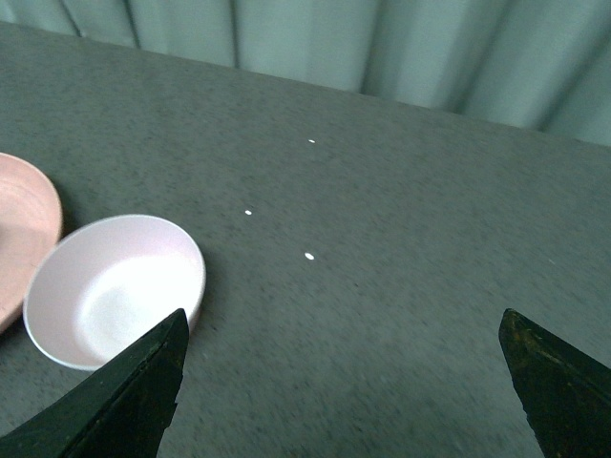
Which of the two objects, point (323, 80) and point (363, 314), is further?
point (323, 80)

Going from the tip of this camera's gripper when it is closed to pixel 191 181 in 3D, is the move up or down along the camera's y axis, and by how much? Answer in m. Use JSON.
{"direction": "up", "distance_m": 0.076}

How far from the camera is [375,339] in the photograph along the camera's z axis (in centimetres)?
30.0

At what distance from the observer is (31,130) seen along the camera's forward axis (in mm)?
428

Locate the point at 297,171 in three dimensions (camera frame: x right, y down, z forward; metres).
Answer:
(-0.009, -0.067, 0.410)

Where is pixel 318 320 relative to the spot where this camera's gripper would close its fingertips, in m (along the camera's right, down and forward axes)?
(0.002, 0.047, 0.207)

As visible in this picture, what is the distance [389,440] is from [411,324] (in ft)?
0.293

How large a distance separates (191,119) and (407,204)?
0.270 m

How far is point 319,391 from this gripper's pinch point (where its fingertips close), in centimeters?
19.7

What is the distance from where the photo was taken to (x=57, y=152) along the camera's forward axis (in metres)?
0.409

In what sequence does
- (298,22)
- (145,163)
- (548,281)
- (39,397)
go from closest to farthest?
(39,397) → (548,281) → (145,163) → (298,22)

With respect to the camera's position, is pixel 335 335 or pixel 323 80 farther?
pixel 323 80

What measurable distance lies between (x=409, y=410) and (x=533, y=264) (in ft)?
0.619

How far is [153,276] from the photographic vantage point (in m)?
0.316

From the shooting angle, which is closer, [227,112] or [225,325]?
[225,325]

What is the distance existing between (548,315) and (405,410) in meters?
0.157

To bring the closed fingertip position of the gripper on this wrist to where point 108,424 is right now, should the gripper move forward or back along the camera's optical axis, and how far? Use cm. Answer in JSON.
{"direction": "back", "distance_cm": 3.4}

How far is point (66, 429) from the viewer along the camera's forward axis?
0.061 meters

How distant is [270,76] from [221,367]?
391 millimetres

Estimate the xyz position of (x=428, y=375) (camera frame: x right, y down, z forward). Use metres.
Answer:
(0.092, 0.107, 0.286)

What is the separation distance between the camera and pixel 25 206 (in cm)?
35.3

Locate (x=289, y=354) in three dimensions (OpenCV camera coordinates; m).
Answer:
(-0.012, 0.092, 0.290)

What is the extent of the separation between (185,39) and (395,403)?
0.495 metres

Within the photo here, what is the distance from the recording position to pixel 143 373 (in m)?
0.076

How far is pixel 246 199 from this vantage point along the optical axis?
381 mm

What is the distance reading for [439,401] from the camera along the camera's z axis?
27.5 cm

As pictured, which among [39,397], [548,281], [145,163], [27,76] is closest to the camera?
[39,397]
